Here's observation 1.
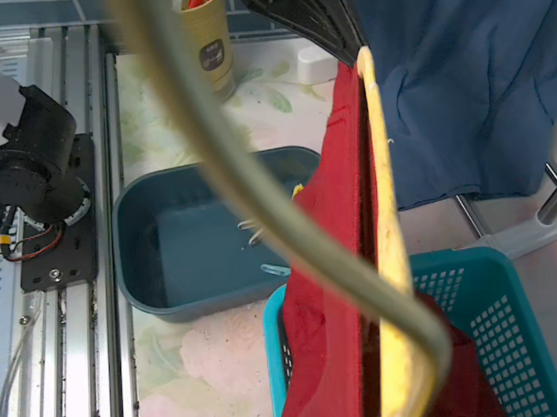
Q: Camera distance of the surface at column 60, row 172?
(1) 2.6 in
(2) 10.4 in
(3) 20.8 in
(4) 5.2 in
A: (3) 20.8 in
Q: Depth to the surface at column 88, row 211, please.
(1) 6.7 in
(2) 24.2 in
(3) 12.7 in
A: (2) 24.2 in
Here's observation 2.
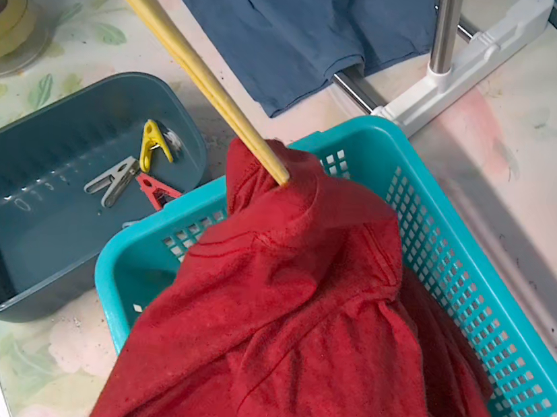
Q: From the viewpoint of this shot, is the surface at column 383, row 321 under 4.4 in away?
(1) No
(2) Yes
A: (1) No
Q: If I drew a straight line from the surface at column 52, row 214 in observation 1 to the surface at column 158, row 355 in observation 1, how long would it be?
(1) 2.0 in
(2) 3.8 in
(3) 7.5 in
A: (3) 7.5 in
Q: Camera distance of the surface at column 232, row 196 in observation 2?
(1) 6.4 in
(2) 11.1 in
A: (2) 11.1 in
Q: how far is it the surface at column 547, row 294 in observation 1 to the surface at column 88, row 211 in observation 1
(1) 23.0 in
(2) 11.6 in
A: (1) 23.0 in
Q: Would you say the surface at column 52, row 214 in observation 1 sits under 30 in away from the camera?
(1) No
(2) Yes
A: (2) Yes
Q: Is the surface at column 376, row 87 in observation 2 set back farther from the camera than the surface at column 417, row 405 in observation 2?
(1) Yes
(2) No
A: (1) Yes
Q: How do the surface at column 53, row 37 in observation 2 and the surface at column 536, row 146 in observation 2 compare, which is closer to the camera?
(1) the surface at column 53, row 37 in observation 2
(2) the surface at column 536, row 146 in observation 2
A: (2) the surface at column 536, row 146 in observation 2
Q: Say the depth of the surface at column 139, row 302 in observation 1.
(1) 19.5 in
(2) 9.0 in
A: (1) 19.5 in
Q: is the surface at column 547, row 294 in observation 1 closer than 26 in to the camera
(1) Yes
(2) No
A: (1) Yes
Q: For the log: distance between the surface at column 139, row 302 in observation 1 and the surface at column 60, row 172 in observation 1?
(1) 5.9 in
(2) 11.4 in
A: (1) 5.9 in
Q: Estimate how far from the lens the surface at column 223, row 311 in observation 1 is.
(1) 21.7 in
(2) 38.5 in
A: (1) 21.7 in
